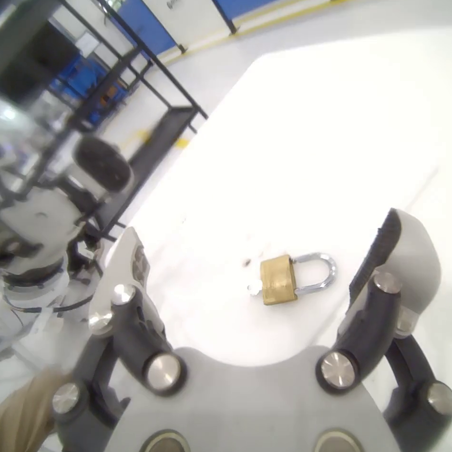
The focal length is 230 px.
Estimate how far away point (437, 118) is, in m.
0.226
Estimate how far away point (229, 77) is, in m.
2.246
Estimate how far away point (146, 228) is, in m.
0.442
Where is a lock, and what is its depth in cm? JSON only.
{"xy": [278, 284], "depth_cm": 21.7}
